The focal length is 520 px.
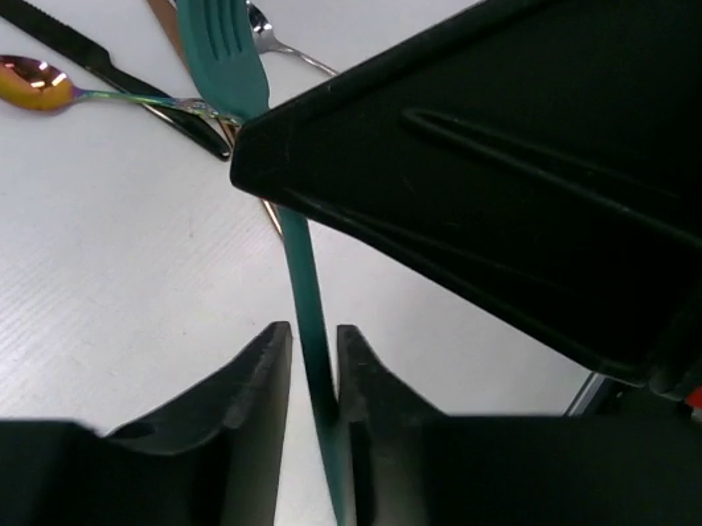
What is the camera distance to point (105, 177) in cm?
31.7

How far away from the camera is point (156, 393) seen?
0.996 feet

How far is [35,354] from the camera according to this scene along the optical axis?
28.6cm

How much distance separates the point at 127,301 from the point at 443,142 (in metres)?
0.275

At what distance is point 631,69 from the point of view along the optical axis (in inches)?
2.82

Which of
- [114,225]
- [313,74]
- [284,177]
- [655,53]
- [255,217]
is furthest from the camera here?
[313,74]

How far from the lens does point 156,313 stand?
31.2 cm

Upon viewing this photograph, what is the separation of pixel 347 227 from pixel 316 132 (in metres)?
0.017

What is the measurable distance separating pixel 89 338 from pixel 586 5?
304mm

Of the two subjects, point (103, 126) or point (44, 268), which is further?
point (103, 126)

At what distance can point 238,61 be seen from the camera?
4.26 inches

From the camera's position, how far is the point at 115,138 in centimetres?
32.4

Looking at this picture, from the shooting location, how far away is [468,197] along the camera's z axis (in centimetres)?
8.4

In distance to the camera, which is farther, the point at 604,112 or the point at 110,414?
the point at 110,414

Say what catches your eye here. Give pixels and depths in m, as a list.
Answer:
- iridescent spoon (27, 82): 0.298 m
- black knife (33, 16): 0.319 m

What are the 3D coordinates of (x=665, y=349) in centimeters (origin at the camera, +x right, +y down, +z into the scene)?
(4.6, 1.3, 7.6)

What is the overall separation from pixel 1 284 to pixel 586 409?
1.344ft

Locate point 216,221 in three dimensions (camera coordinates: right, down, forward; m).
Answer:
(-0.088, -0.027, 0.335)
